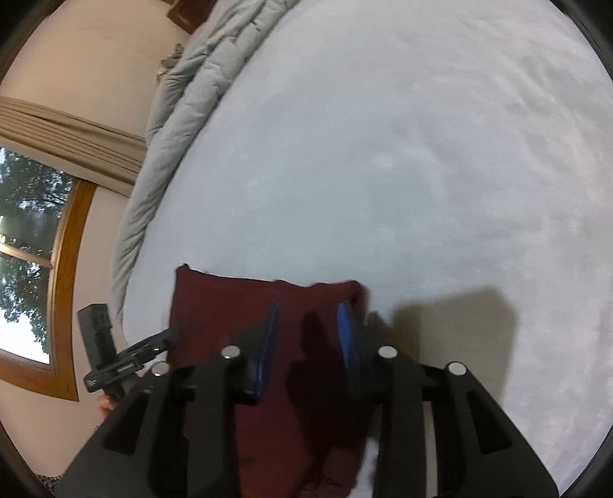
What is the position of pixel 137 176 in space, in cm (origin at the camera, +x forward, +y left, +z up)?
(111.4, 104.1, 46.8)

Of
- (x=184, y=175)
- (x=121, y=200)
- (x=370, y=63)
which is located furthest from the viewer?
(x=121, y=200)

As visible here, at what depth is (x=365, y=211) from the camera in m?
0.211

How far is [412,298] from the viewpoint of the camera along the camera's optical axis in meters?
0.161

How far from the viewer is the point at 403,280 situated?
170mm

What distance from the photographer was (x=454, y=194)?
15.6cm

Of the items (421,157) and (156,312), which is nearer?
(421,157)

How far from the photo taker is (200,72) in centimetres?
58.3

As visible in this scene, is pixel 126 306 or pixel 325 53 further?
pixel 126 306

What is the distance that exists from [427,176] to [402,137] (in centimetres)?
5.5

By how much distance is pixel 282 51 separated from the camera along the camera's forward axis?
460mm

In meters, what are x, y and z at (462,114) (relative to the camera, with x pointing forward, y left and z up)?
(0.157, -0.146, 0.129)

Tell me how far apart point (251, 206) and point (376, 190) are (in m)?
0.197

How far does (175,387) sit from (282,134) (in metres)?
0.359

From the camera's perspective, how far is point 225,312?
0.767 feet

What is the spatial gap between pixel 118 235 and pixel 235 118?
0.590 metres

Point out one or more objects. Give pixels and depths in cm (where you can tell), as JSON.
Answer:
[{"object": "pants", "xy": [229, 302], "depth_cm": 23.5}, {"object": "bunched grey duvet", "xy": [184, 100], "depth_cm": 61.4}, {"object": "window", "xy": [27, 249]}]

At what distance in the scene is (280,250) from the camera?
27.4cm
